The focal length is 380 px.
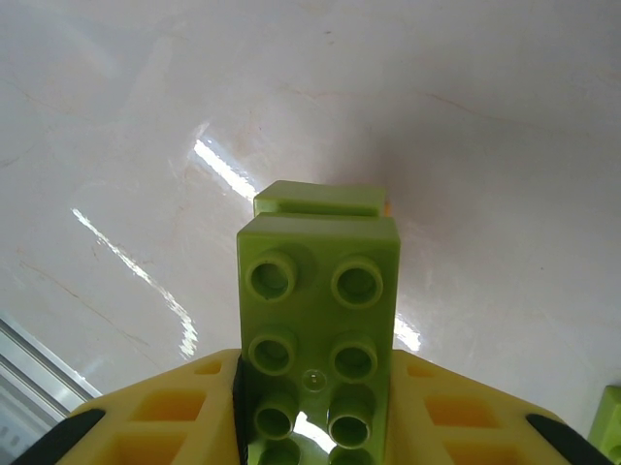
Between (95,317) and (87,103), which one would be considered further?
(95,317)

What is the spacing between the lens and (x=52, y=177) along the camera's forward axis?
0.184 metres

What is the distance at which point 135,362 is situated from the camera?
21.8 centimetres

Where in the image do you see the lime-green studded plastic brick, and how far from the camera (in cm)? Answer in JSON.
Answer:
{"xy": [317, 310], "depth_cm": 7.6}

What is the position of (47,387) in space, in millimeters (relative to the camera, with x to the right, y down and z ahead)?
(-175, 104, 252)

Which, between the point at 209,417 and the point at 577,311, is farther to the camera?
the point at 577,311

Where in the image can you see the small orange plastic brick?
[387,206]

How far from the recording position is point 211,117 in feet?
0.498

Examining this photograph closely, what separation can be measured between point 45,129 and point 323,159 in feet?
0.437

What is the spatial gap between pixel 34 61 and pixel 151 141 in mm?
63

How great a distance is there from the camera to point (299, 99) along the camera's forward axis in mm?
140

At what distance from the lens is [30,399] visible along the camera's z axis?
0.860 ft

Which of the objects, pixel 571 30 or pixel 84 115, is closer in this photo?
pixel 571 30

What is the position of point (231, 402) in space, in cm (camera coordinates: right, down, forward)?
(-1.4, 3.0, 6.7)

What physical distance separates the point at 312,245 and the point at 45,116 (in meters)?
0.167

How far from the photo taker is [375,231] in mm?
76

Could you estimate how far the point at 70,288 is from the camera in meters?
0.210

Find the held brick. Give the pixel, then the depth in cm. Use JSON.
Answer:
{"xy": [315, 329], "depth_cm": 7.7}

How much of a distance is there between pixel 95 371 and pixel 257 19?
0.219 meters

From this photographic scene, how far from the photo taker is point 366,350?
0.074 m
